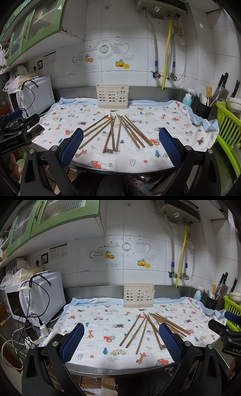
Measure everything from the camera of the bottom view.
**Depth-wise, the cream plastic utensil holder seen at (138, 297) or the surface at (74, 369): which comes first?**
the surface at (74, 369)

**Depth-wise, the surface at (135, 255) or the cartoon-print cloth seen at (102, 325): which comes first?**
the cartoon-print cloth seen at (102, 325)

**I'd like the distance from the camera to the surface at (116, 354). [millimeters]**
268 mm

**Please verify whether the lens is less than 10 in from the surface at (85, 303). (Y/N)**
N

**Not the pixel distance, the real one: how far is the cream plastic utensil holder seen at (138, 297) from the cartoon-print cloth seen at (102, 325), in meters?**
0.27 m

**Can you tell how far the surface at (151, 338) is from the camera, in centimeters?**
33 cm

